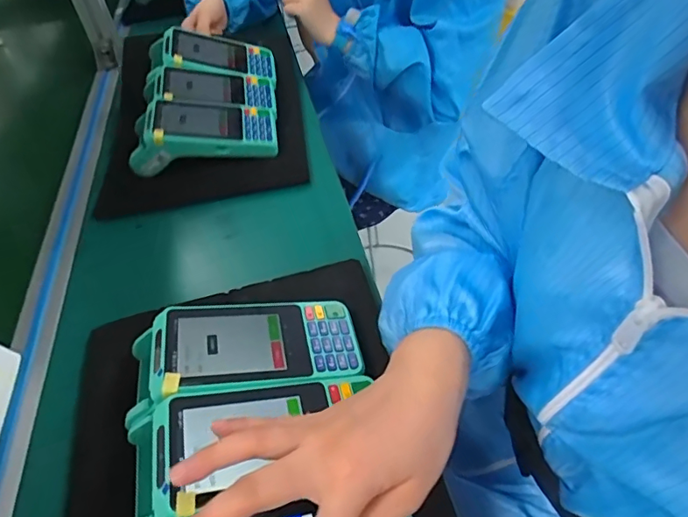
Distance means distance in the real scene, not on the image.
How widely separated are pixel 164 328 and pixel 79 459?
124 mm

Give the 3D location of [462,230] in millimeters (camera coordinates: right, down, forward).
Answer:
(97, -23, 413)

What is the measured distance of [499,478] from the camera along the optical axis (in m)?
0.42

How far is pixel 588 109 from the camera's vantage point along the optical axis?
0.22m

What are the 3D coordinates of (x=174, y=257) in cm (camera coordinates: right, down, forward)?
(-17.6, -0.1, 52.6)

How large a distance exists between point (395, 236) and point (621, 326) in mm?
1227

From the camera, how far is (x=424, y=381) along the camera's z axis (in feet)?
0.95

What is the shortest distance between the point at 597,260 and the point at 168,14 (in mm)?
1018

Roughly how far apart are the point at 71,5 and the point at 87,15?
80mm

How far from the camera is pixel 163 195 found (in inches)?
25.19

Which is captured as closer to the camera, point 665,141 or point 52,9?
point 665,141

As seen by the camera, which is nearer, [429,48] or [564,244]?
[564,244]

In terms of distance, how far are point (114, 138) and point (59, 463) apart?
416 millimetres

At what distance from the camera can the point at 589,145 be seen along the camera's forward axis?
0.706 feet

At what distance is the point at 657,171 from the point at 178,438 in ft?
0.94

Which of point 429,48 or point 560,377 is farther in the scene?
point 429,48

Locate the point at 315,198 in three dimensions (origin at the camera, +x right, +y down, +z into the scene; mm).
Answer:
(-32, -68, 577)

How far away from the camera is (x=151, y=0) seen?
1.01 metres

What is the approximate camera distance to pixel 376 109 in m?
0.91

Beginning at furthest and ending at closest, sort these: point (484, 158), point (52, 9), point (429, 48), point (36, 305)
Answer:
point (52, 9) → point (429, 48) → point (36, 305) → point (484, 158)

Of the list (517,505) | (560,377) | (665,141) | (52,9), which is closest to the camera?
(665,141)

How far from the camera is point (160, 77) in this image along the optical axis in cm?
64.3

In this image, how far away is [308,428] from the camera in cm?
28.1
